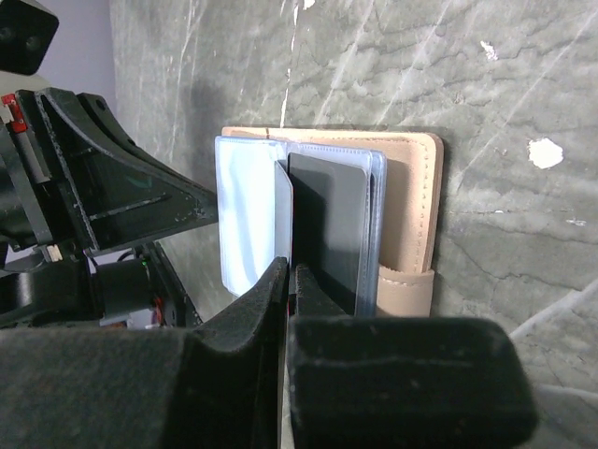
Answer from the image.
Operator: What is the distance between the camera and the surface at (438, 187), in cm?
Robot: 10.7 cm from the camera.
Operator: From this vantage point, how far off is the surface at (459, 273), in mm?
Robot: Looks like 107 mm.
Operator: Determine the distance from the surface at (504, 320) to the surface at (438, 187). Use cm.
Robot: Roughly 4.0 cm in a straight line.
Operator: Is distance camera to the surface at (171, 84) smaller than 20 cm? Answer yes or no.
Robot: no
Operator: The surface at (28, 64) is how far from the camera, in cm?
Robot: I'd say 22.8 cm.
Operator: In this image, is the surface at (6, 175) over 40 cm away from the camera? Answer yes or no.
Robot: no
